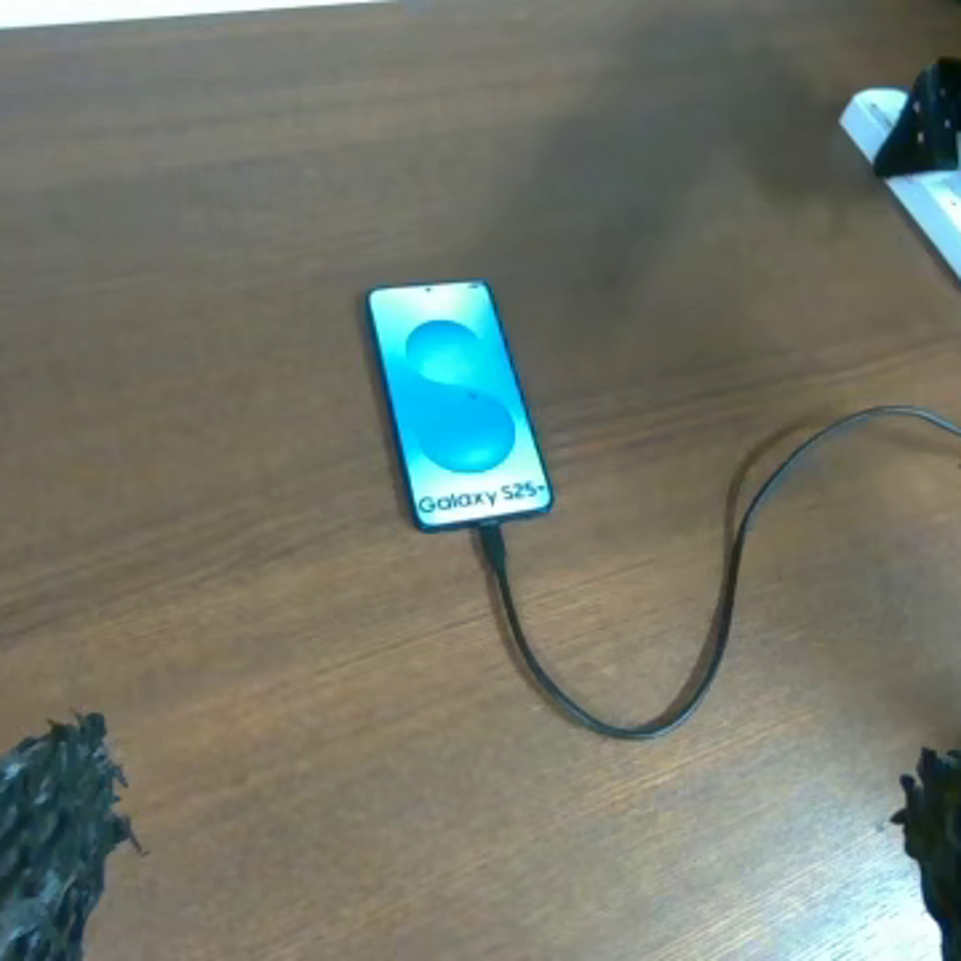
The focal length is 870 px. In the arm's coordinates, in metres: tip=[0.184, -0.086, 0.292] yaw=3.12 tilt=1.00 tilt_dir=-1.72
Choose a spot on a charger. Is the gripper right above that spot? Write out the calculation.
Charger: at (636, 735)
Going straight down, the gripper lands at: (381, 939)
Gap right in the image ≈ 0.114 m
Gap up in the image ≈ 0.089 m
Image right, in the arm's axes = (cos(yaw), sin(yaw)) = (cos(3.12), sin(3.12)) = (-1.000, 0.022)
Image up, in the arm's axes = (-sin(yaw), cos(yaw)) = (-0.022, -1.000)
Move = gap right · image right + gap up · image up = 0.114 · (-1.000, 0.022) + 0.089 · (-0.022, -1.000) = (-0.116, -0.086) m
Goal = tip + move = (0.184, -0.086) + (-0.116, -0.086) = (0.068, -0.172) m
Length of the move = √((-0.116)² + (-0.086)²) = 0.144 m
Lined up (within 0.02 m)? 0.144 ≥ 0.02, so no
